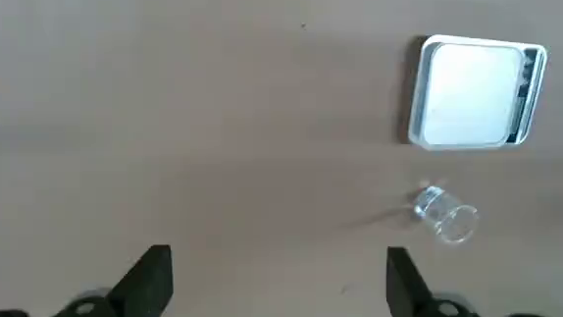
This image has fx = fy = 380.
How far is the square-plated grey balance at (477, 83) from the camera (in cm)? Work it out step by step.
Actual size ≈ 14.9 cm
Endpoints: (471, 148), (482, 39)
Apparent size = √((482 - 471)² + (148 - 39)²) = 110 px
Depth = focal length × actual size / apparent size = 380 × 14.9 / 110 = 51.5 cm
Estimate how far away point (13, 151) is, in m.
0.42
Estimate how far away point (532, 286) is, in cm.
68.9
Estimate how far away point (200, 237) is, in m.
0.50
